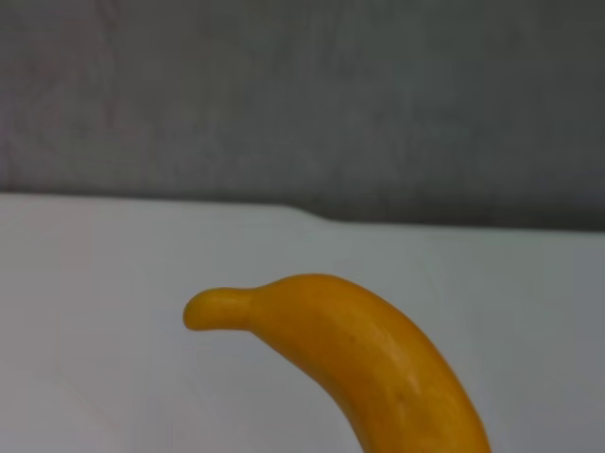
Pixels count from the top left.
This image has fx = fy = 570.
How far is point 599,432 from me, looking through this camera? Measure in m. Around 0.370 m.
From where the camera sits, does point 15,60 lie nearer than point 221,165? Yep
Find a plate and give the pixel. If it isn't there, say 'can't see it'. can't see it
